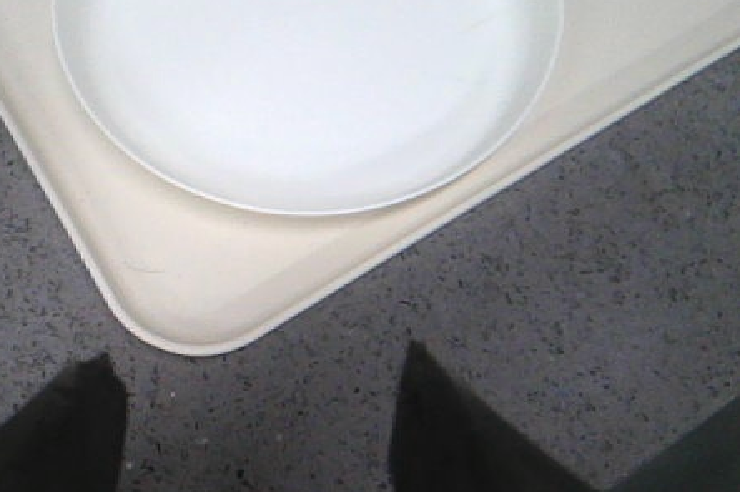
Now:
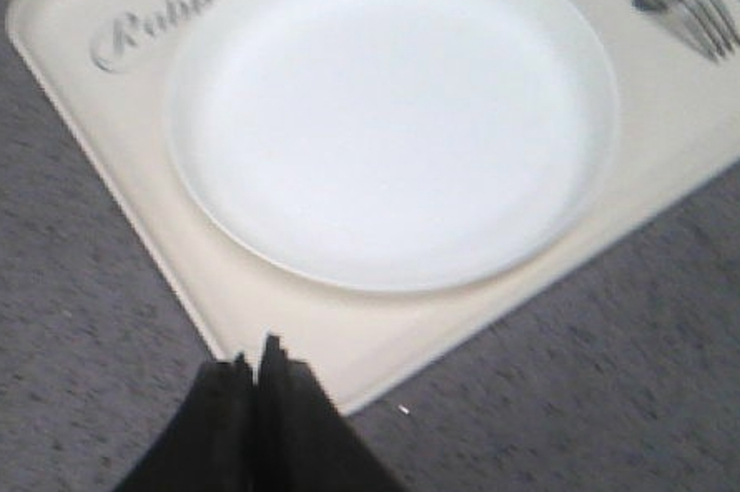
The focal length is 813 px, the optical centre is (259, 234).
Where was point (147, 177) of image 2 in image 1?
[26, 68]
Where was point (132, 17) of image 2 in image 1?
out of view
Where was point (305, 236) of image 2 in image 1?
[204, 146]
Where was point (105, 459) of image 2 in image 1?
out of view
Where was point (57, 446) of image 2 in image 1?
out of view
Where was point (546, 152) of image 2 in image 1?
[474, 62]
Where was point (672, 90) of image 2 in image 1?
[613, 0]
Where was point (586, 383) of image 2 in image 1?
[497, 317]
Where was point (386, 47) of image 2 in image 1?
out of view
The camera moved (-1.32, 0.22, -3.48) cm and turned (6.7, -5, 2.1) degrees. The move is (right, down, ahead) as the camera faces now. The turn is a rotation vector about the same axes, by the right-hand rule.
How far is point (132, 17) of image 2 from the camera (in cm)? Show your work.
Same point in image 1: out of view, so can't triangulate
Depth by eye ≈ 41.0 cm
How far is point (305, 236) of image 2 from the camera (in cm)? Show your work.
Same point in image 1: (204, 146)
Lens distortion: small
Without the rotation = (204, 146) rotated by (-6.7, 5, -2.1) degrees = (274, 242)
Parallax in x = 274 − 305 = -31 px
Pixels from centre = 274 − 259 = 15 px
Depth = (focal length × move right − pixels from centre × move ahead) ÷ parallax = (813 × (-1.32) − 15 × (-3.48)) ÷ (-31) = (-1073.16 − (-52.2)) ÷ (-31) = -1020.96 ÷ (-31) = 32.9 cm
